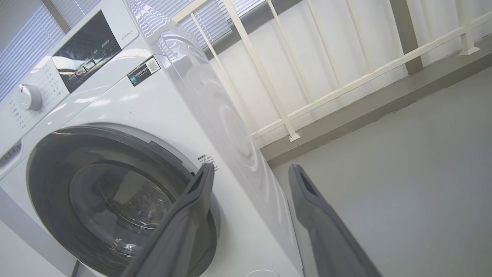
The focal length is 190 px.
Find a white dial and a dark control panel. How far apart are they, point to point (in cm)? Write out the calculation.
White dial: at (30, 97), depth ≈ 36.7 cm
Dark control panel: at (85, 50), depth ≈ 35.1 cm
Gap across the image ≈ 15.6 cm
Depth gap = 36.7 - 35.1 = 1.6 cm
Straight-line distance = √(gap across the image² + depth gap²) = √(15.6² + 1.6²) = 15.7 cm
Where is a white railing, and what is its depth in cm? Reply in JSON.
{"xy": [326, 96], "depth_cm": 111.6}
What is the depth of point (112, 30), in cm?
33.7
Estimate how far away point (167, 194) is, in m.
0.400
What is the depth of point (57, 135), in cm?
37.0
